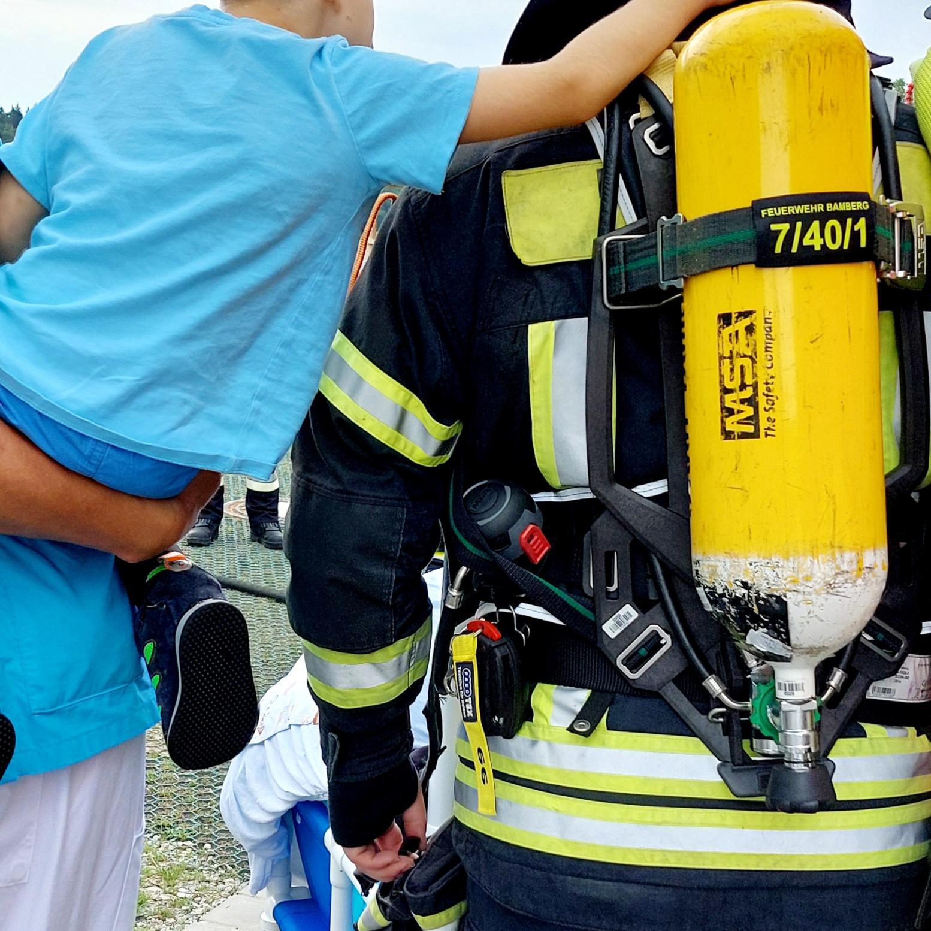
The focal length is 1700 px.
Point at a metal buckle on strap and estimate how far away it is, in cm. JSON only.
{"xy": [659, 260], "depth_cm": 146.5}
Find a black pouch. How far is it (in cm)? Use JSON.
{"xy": [498, 679], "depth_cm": 157.0}
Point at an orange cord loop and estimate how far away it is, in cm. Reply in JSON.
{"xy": [368, 235], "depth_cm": 194.6}
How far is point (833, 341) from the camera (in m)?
1.399
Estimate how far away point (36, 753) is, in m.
1.647
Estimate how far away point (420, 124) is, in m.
1.589
